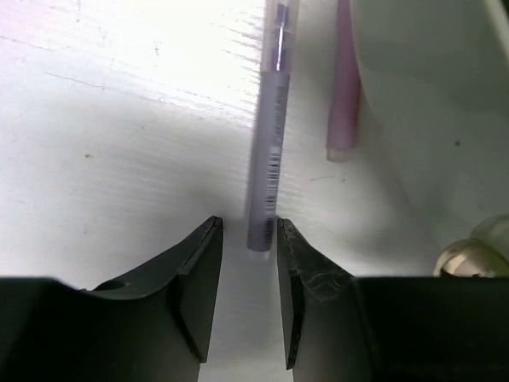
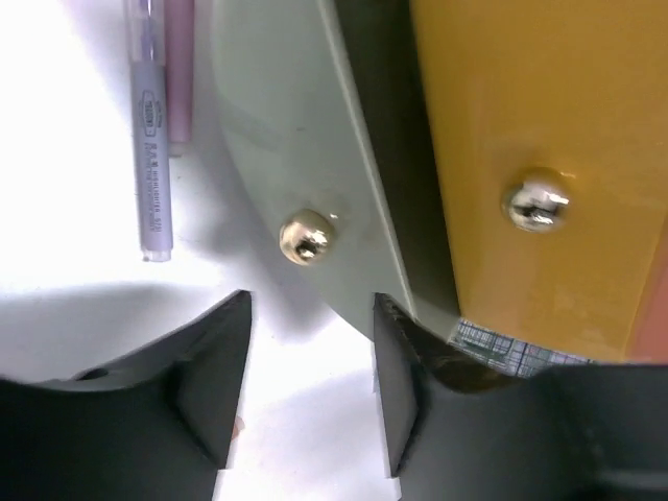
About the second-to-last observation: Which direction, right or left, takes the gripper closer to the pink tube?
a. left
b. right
b
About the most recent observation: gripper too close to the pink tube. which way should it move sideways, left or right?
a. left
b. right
b
